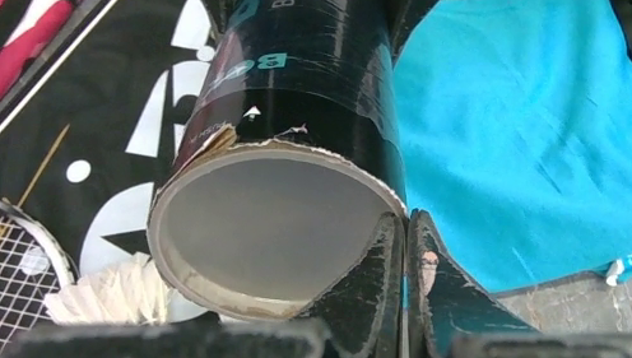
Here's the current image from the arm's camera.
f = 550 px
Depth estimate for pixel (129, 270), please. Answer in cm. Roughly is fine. 32 cm
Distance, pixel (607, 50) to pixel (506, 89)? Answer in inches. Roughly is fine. 3 in
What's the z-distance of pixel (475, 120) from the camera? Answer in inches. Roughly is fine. 14 in
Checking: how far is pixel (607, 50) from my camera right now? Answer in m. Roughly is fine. 0.37 m
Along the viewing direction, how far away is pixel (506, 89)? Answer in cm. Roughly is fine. 37 cm
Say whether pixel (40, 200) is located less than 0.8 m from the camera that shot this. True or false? True
